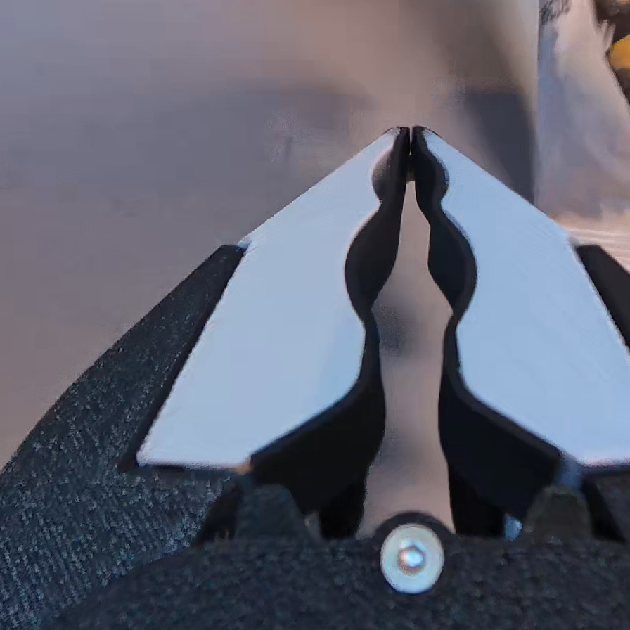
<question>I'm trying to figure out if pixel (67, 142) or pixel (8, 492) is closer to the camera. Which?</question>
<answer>pixel (8, 492)</answer>
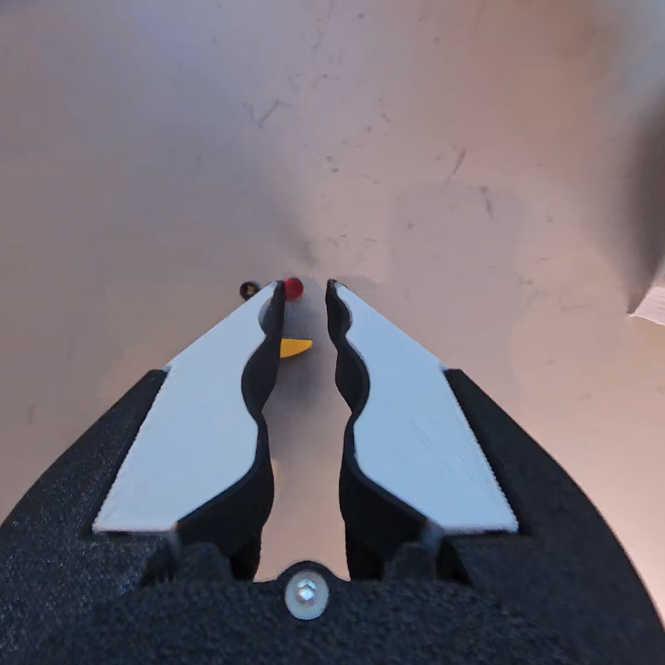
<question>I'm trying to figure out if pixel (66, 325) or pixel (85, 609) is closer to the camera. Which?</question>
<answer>pixel (85, 609)</answer>
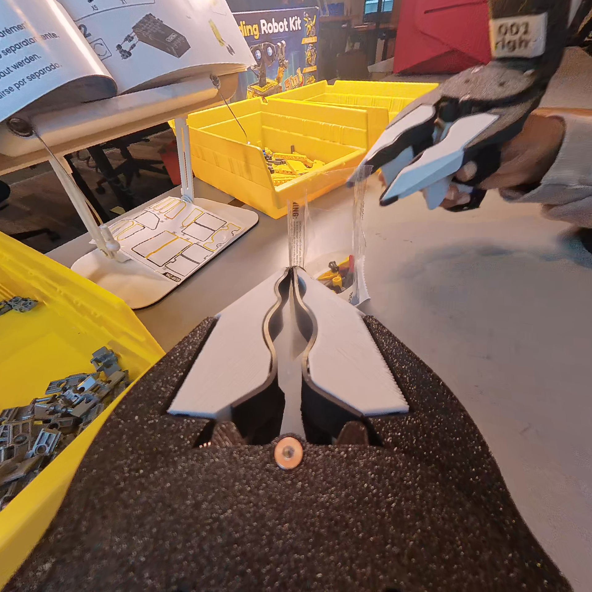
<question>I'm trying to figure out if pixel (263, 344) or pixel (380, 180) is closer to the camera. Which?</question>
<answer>pixel (263, 344)</answer>
